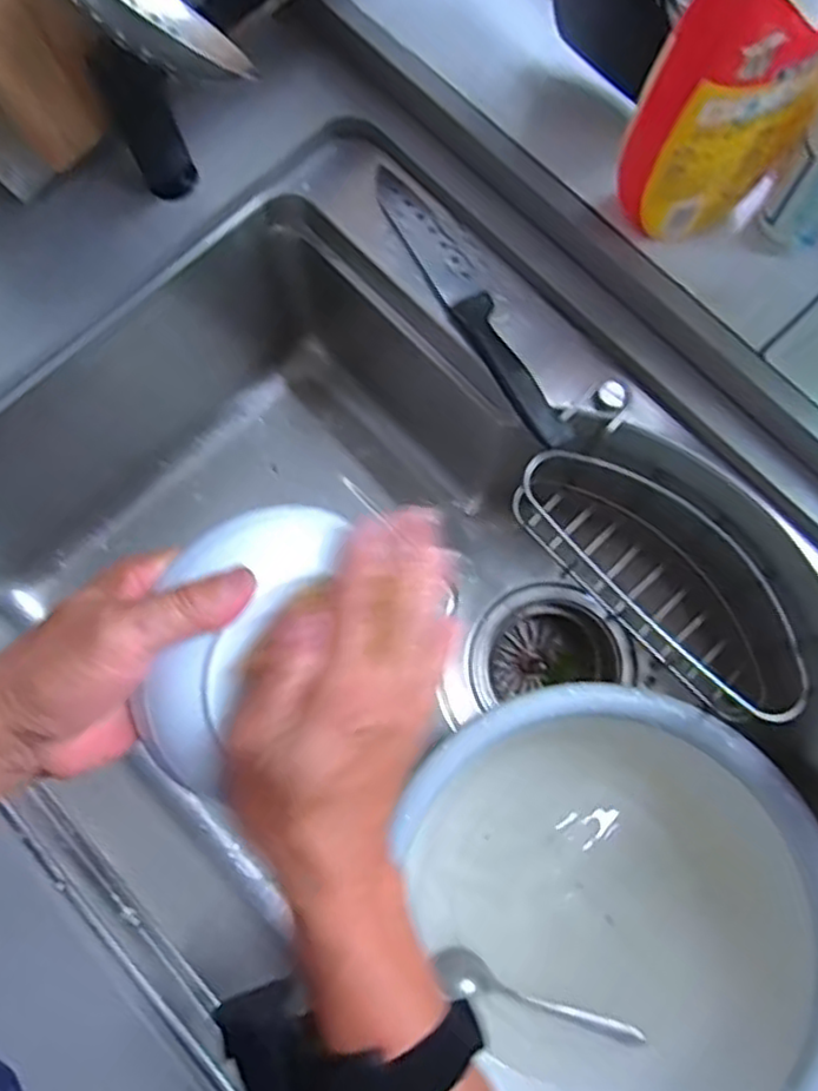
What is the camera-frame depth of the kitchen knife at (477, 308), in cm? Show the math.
Edges: (384, 169), (557, 447)
Real span parallel to the image plane ≈ 21.4 cm
Apparent span = sqrt((557 - 384)^2 + (447 - 169)^2) = 327 px
Focal length ≈ 770 px
Distance = focal length * real span / apparent span = 770 * 21.4 / 327 = 50.4 cm
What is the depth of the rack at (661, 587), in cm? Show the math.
Edges: (540, 452), (805, 711)
Real span parallel to the image plane ≈ 26.2 cm
Apparent span = sqrt((805 - 540)^2 + (711 - 452)^2) = 371 px
Distance = focal length * real span / apparent span = 770 * 26.2 / 371 = 54.4 cm
